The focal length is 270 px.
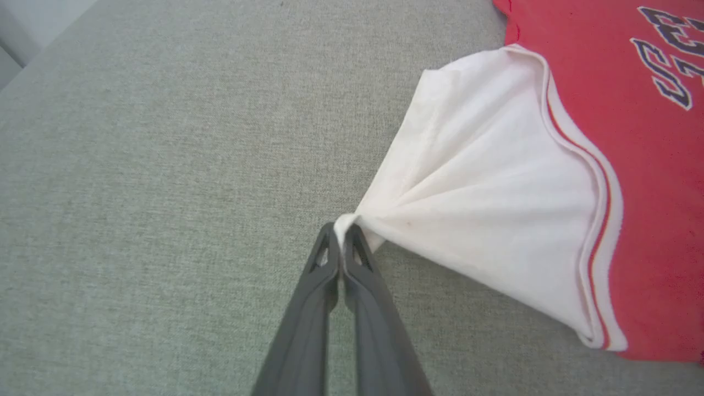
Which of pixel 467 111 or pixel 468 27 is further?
pixel 468 27

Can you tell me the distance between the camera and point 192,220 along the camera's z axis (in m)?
0.120

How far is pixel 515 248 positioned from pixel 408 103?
88 millimetres

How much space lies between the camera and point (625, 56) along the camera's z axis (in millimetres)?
151

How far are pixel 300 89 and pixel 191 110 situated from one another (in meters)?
0.061

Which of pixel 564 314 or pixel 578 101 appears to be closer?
pixel 564 314

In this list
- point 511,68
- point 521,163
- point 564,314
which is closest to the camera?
point 564,314

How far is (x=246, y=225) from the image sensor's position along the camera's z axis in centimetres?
11.9

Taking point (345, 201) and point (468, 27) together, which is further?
point (468, 27)

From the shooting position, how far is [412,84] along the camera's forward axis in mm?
154

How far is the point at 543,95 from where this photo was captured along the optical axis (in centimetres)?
14.2

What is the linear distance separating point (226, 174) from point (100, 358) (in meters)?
0.085

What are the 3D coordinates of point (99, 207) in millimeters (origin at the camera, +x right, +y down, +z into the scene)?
(-117, 7, 123)

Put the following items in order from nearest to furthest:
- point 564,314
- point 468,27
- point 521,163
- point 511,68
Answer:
point 564,314, point 521,163, point 511,68, point 468,27

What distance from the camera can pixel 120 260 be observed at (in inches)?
4.42

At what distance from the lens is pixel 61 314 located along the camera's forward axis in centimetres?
10.3

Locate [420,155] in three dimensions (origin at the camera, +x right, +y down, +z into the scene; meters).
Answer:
(0.032, -0.016, 0.124)

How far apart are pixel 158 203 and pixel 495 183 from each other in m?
0.153

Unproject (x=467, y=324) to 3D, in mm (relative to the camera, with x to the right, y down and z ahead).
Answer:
(45, 51, 104)

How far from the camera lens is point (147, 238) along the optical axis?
0.117 metres

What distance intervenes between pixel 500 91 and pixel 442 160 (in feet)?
0.177

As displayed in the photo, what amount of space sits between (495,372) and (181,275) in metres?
0.127

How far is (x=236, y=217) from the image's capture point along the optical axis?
120mm
